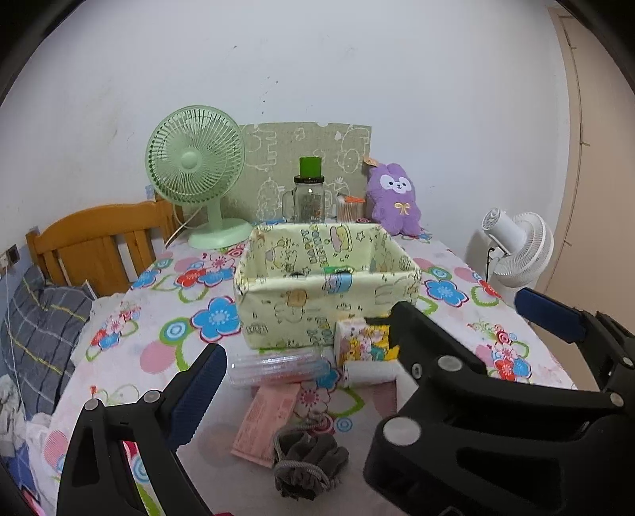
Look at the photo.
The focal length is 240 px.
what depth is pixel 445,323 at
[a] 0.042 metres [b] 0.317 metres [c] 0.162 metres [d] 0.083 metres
b
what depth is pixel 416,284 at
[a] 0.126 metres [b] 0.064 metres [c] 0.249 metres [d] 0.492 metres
c
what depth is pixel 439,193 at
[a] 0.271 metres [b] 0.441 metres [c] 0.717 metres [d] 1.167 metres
c
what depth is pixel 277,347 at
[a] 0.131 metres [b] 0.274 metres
b
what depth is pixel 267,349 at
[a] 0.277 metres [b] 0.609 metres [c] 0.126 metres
a
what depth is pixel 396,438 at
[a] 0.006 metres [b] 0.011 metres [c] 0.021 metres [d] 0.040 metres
d
